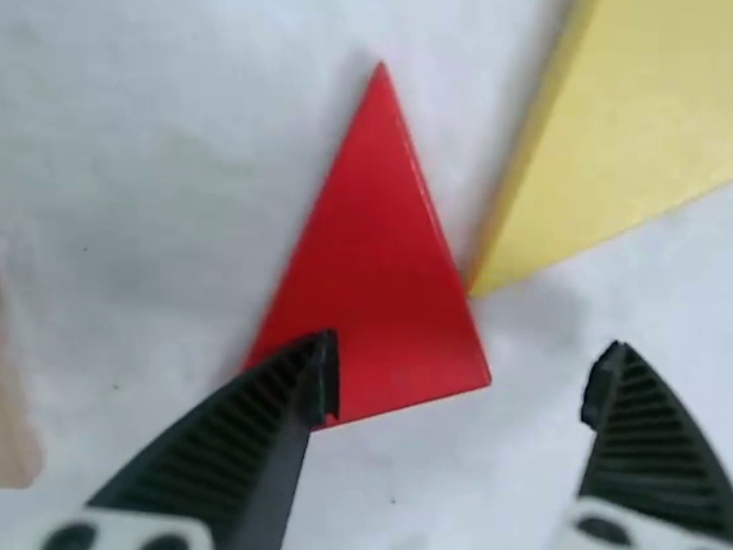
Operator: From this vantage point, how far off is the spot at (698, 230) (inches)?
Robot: It's about 4.4 in away.
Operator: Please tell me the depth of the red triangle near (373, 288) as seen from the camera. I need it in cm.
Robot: The camera is 11.5 cm from the red triangle near (373, 288).
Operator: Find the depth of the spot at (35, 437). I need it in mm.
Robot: That's 144 mm.
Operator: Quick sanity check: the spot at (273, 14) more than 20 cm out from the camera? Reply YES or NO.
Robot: NO
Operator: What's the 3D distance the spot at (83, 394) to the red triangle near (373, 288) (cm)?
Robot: It comes to 7.5 cm.
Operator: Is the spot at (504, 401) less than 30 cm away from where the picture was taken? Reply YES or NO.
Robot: YES
